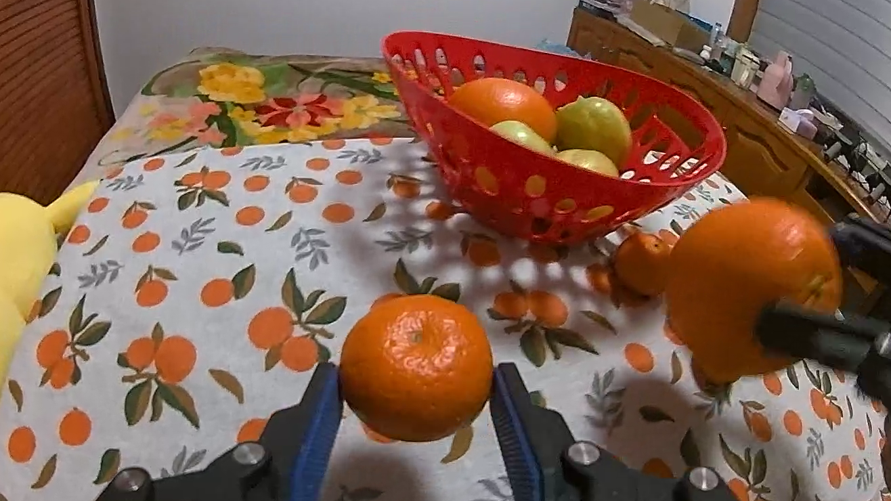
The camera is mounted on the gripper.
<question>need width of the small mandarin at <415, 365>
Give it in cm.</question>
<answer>About 4.3 cm</answer>
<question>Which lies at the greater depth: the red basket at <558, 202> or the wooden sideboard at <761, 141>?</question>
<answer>The wooden sideboard</answer>
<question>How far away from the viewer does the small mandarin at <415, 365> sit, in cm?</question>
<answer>About 10.5 cm</answer>
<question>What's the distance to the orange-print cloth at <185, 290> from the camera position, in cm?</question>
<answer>About 21.3 cm</answer>
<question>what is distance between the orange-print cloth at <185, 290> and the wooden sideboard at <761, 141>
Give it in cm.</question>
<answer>About 157.6 cm</answer>
